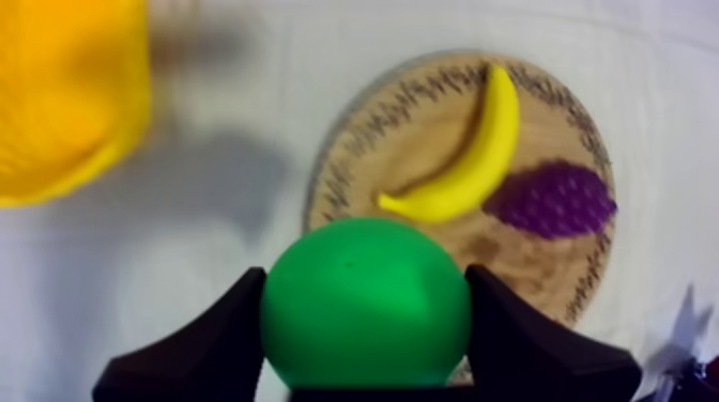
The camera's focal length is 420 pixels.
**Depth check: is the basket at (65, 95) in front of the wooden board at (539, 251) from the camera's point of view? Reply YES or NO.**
YES

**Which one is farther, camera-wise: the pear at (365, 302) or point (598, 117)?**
point (598, 117)

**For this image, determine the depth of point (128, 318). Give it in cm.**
33.1 cm

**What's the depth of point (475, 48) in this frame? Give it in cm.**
34.9 cm

